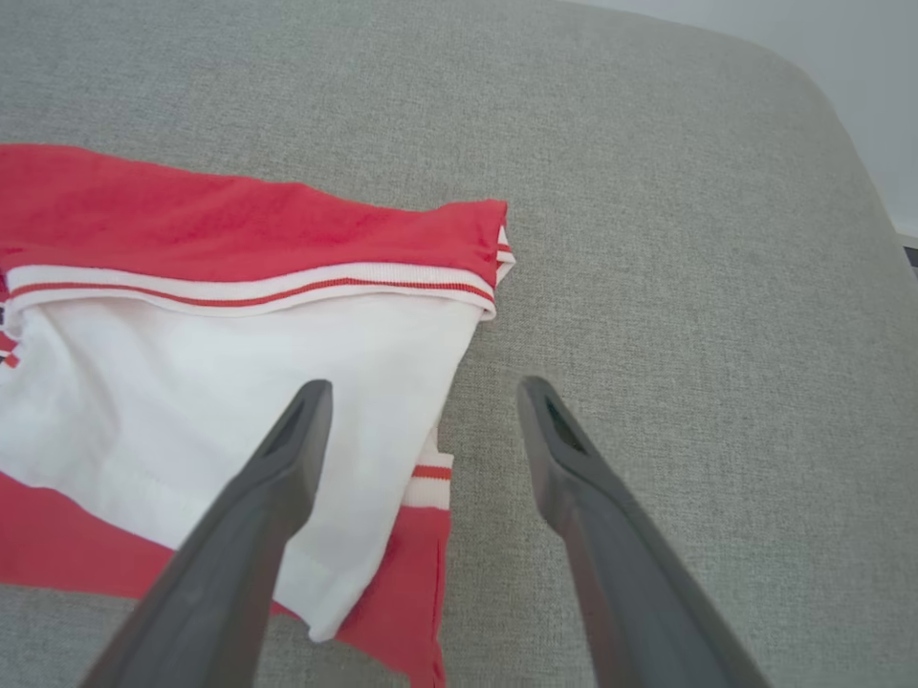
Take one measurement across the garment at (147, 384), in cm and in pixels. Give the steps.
Real span ≈ 15.9 cm
Endpoints: (121, 594), (174, 170)
Apparent span = √((174 − 121)² + (594 − 170)²) = 427 px
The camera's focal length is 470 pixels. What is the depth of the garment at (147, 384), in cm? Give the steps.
Depth = focal length × real span ÷ apparent span = 470 × 15.9 ÷ 427 = 17.5 cm
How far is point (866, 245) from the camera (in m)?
0.255
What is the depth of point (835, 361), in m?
0.217
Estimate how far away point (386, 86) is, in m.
0.242
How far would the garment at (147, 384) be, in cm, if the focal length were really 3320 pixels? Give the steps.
Depth = focal length × real span ÷ apparent span = 3320 × 15.9 ÷ 427 = 123.6 cm
